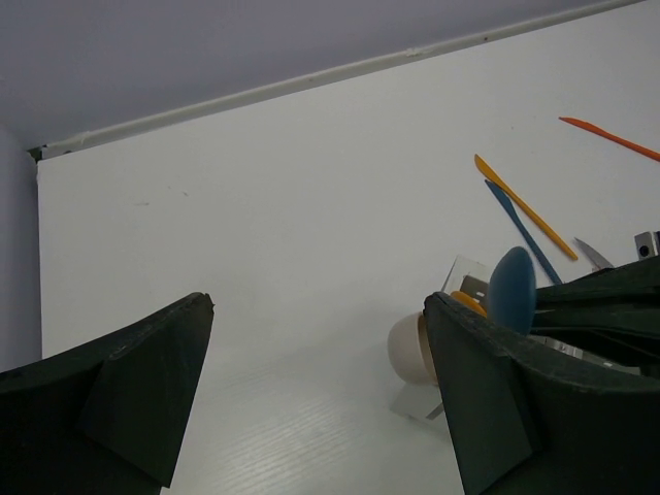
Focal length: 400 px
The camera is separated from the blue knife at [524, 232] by 0.48 meters.
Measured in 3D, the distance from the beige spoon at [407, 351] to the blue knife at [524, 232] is 0.32 meters.
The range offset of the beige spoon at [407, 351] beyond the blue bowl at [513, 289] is 0.08 meters.
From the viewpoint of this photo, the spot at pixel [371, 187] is 0.52 meters away.
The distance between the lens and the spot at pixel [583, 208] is 0.50 meters.
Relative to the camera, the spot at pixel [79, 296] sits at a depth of 0.45 meters.
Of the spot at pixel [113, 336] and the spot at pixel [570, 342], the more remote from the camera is the spot at pixel [570, 342].
